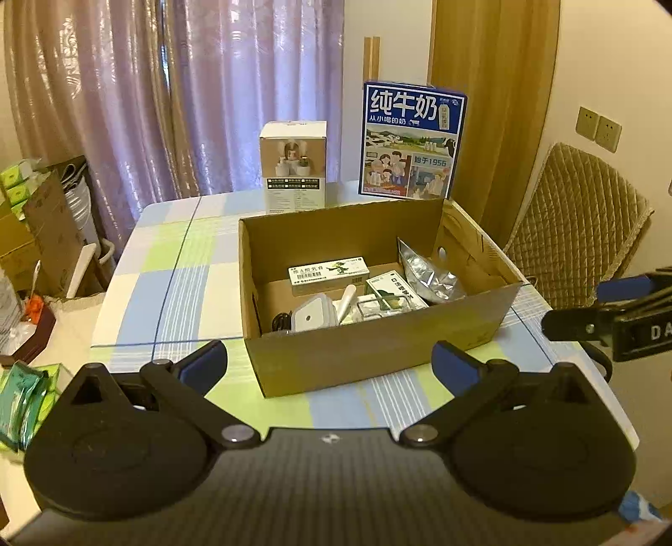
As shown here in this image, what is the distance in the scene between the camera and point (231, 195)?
68.1cm

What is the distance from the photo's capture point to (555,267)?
0.759 m

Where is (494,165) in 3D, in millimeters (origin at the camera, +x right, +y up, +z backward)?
(463, 324, -789)

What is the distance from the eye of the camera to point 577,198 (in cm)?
64.4

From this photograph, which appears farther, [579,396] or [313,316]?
[313,316]

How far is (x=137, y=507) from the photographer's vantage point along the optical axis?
0.034 metres

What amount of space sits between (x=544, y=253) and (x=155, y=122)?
1398 millimetres

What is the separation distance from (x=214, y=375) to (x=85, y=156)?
57.26 inches

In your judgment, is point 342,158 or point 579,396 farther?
point 342,158

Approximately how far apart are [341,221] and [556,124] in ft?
2.562

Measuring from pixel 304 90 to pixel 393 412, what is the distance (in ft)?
3.606

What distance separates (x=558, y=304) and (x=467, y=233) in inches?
23.26

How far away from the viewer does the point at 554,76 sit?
0.603 metres

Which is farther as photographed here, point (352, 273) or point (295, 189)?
point (295, 189)

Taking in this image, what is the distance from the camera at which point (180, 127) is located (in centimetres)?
93.5

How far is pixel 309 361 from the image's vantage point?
0.300 metres

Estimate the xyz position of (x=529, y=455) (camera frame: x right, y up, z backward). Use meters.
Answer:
(0.040, -0.036, -0.047)

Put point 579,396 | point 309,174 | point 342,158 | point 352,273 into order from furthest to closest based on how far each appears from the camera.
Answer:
point 342,158 → point 309,174 → point 352,273 → point 579,396

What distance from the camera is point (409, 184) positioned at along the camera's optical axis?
66.2 cm

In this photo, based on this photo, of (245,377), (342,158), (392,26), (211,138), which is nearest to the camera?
(245,377)

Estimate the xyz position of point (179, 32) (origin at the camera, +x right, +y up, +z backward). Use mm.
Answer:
(-521, 820, -709)

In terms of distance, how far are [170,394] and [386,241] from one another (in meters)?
0.435

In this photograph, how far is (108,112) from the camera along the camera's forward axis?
82.8 cm
